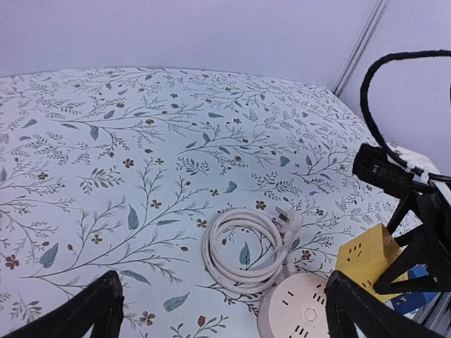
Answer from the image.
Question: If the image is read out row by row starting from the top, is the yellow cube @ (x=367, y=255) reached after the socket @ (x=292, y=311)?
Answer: no

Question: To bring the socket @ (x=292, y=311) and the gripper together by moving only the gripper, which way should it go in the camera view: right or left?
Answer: right

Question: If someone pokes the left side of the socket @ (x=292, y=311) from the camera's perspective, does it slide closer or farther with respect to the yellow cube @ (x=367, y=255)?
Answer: closer

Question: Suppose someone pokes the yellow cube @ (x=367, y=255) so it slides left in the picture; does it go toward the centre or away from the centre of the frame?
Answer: toward the centre

